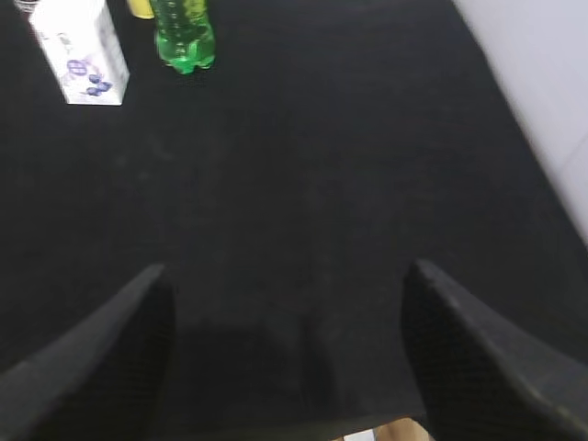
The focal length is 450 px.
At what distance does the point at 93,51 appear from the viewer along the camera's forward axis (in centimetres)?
39.1

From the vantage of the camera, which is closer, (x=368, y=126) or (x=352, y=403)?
(x=352, y=403)

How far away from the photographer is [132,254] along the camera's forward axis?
0.361 metres

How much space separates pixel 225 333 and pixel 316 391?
0.250 ft

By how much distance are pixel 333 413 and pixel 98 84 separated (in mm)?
346

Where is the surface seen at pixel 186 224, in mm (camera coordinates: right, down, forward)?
(-92, 18, 381)

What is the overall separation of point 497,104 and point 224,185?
0.997ft

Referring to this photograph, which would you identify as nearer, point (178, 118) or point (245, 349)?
point (245, 349)

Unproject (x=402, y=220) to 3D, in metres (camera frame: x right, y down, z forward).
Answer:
(0.093, 0.015, 0.392)

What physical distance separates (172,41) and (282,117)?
13.2 centimetres

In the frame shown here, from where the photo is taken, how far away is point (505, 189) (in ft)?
1.365

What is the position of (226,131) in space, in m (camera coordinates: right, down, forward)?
(-0.069, -0.071, 0.447)

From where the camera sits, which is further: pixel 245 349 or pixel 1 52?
pixel 1 52

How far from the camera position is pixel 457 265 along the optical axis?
36.8 cm

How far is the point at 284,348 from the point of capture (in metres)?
0.323

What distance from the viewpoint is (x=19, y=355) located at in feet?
1.020

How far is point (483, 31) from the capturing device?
55.9 centimetres

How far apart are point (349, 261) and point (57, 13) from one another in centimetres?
31.4

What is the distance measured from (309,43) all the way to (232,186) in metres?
0.231

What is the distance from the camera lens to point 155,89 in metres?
0.479

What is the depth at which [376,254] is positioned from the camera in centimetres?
37.1
